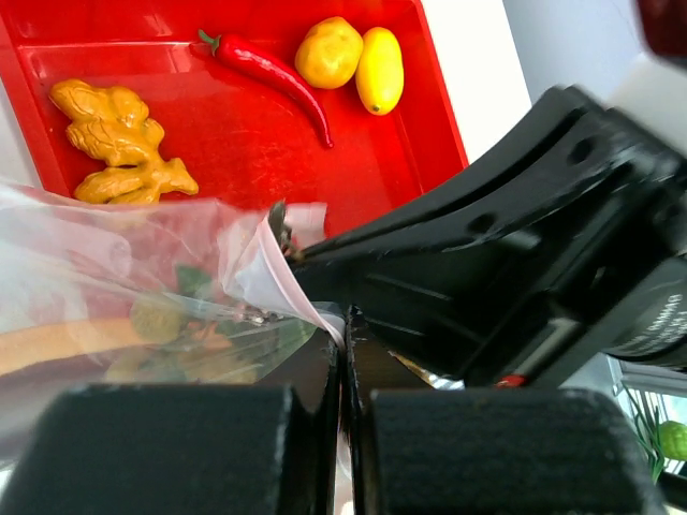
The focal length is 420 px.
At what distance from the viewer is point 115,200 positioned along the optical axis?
353 mm

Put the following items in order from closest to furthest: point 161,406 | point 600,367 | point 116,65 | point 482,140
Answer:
point 161,406 → point 116,65 → point 482,140 → point 600,367

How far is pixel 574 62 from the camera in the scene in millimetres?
739

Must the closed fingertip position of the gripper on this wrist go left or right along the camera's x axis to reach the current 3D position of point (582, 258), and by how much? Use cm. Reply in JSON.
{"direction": "right", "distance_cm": 7.5}

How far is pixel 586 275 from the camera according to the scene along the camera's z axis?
130mm

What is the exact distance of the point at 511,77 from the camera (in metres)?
0.74

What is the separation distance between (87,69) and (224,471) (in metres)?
0.45

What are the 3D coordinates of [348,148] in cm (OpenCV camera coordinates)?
(0.6, -13.8, 51.5)

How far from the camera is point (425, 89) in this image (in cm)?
52.3

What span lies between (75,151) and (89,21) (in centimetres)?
11.0

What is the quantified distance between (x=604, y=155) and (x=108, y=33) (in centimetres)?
42.2

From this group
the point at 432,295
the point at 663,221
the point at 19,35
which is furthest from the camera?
the point at 19,35

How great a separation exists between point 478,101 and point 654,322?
2.039ft

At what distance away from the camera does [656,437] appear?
85.4 centimetres

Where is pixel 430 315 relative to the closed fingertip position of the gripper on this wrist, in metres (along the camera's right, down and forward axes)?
(0.034, 0.003, 0.004)

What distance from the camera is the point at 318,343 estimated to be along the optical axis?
0.10 meters

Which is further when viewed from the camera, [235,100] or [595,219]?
[235,100]

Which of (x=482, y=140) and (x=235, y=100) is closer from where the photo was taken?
(x=235, y=100)

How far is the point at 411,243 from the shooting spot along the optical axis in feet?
0.46

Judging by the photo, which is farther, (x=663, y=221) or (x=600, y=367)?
(x=600, y=367)

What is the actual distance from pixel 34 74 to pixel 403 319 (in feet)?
1.25

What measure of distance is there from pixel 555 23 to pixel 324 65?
1.779 ft

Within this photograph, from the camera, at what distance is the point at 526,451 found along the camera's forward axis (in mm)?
29

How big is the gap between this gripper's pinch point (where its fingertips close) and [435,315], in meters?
0.04

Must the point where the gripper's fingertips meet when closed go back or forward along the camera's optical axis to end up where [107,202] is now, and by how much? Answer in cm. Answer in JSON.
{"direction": "forward", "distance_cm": 20.3}

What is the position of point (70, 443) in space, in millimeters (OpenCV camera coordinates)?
(-20, 14, 30)

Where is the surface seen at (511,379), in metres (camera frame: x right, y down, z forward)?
(0.061, 0.043, 0.148)
